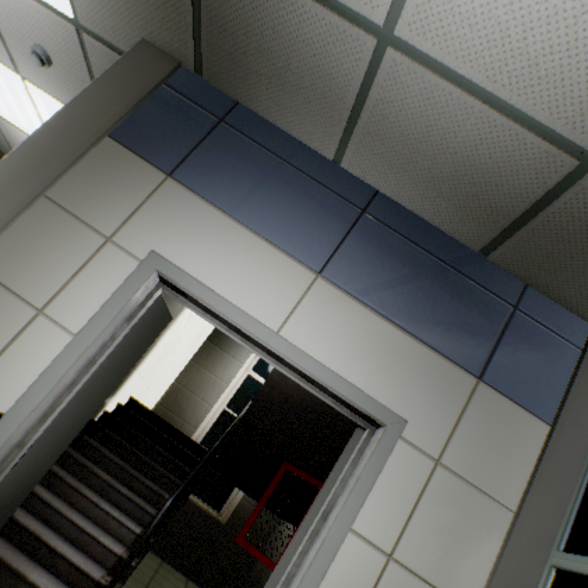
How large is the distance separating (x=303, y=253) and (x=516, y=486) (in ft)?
5.21

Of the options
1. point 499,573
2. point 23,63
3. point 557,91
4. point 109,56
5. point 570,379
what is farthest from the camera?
point 23,63

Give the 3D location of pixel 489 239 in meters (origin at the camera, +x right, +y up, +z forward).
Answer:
(1.07, 0.29, 2.55)

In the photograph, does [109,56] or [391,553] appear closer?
[391,553]

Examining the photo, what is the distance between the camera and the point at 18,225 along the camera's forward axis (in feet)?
7.41

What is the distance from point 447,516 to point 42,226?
2460 mm

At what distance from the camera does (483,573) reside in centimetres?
198

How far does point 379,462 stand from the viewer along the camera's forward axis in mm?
2061

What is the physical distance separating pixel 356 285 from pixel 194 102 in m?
1.47

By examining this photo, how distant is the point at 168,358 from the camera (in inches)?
269

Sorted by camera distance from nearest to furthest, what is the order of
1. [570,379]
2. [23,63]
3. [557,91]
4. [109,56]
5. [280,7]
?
[557,91] → [280,7] → [570,379] → [109,56] → [23,63]

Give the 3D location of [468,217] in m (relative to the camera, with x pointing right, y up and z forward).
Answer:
(0.94, 0.40, 2.52)

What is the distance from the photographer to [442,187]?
247cm

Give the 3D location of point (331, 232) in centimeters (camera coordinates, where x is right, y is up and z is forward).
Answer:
(21, 33, 257)

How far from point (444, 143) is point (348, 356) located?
1128mm

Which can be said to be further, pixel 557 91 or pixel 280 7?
pixel 280 7

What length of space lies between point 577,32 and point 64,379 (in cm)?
242

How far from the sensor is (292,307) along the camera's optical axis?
2340mm

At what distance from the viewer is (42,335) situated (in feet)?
6.75

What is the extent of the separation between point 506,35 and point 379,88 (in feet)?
1.92

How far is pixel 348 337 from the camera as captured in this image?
233 centimetres

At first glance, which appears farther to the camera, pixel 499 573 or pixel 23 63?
pixel 23 63

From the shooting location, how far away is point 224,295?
230 cm
